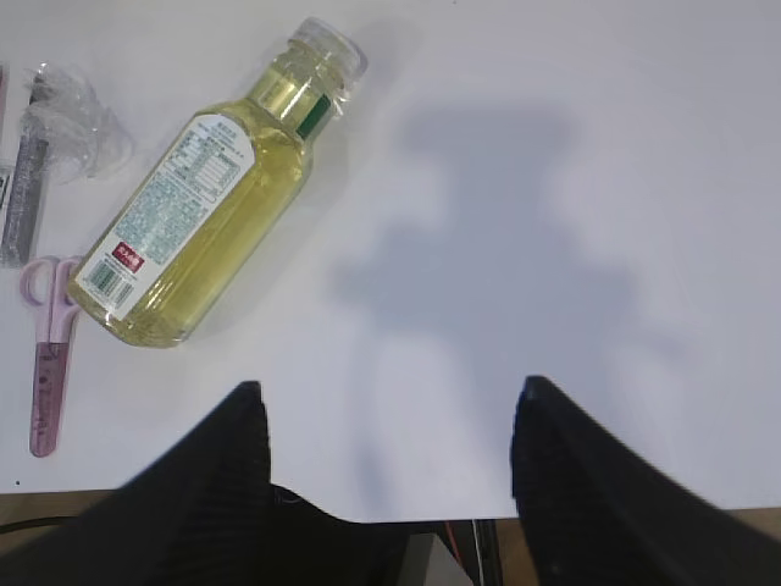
### Looking at the image, does the yellow bottle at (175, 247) sit to the right of the end effector? True or false?
false

### From the tips of the fingers, how far forward along the approach axis is the yellow bottle?
19 cm

